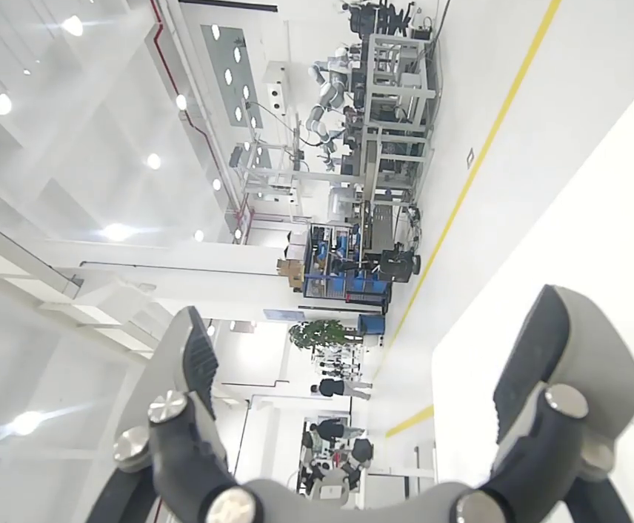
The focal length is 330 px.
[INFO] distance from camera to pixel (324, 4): 5.0m.
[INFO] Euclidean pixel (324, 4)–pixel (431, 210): 3.6m.
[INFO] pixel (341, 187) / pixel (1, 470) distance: 5.2m.
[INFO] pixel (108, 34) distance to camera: 4.3m.
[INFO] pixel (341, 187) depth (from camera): 5.2m.
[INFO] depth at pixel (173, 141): 5.4m.
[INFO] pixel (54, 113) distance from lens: 3.8m.
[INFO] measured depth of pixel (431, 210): 3.7m.
